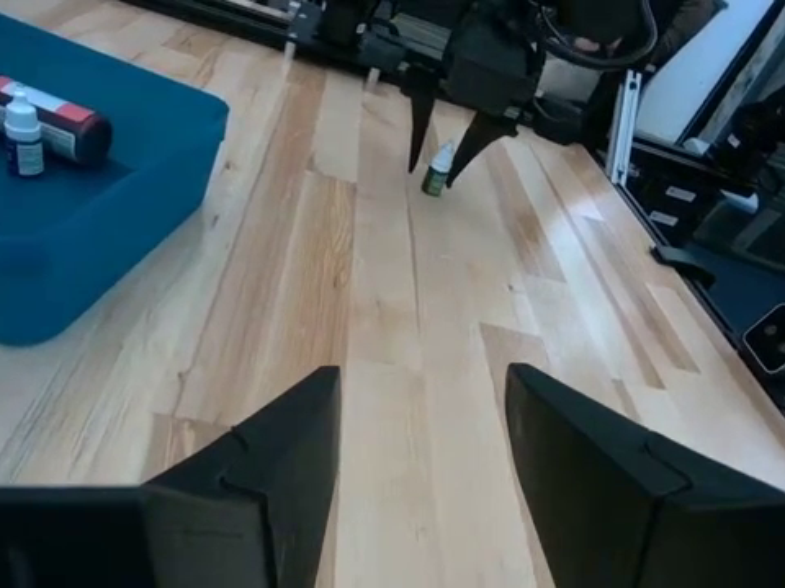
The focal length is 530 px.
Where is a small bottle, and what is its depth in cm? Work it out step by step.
Pixel: (439, 169)
Edges: (429, 192), (451, 143)
Size in the image = √((451 - 429)² + (192 - 143)²) = 54 px
Physical size ≈ 4.7 cm
Depth = focal length × physical size / size in the image = 530 × 4.7 / 54 = 46.1 cm
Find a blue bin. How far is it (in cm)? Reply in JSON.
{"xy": [0, 263], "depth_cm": 19.3}
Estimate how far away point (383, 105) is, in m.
0.617
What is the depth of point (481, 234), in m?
0.448
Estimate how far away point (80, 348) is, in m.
0.243
